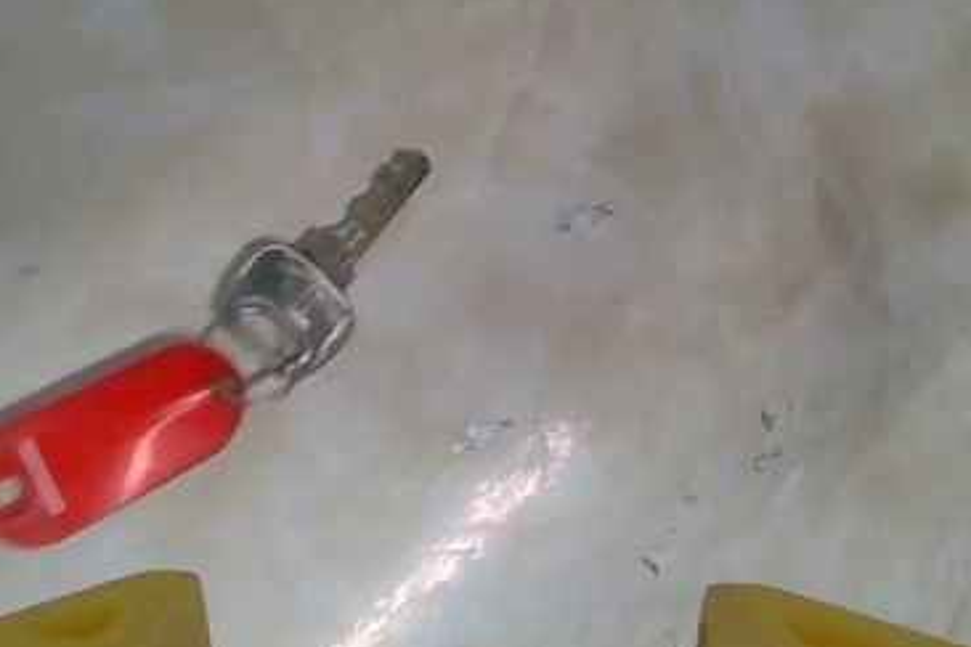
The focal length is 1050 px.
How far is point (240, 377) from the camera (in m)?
0.19
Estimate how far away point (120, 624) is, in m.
0.08
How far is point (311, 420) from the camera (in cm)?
19.9
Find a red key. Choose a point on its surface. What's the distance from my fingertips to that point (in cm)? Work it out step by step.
Where the fingertips would meet: at (455, 630), depth ≈ 9.4 cm
Red key: at (120, 428), depth ≈ 17.8 cm
Ahead = object depth − fingertip depth = 17.8 − 9.4 = 8.4 cm
Right of the fingertips ≈ -5.7 cm
Down from the fingertips ≈ -0.4 cm
Distance = √(ahead² + right² + down²) = √(8.4² + (-5.7)² + (-0.4)²) = 10.2 cm
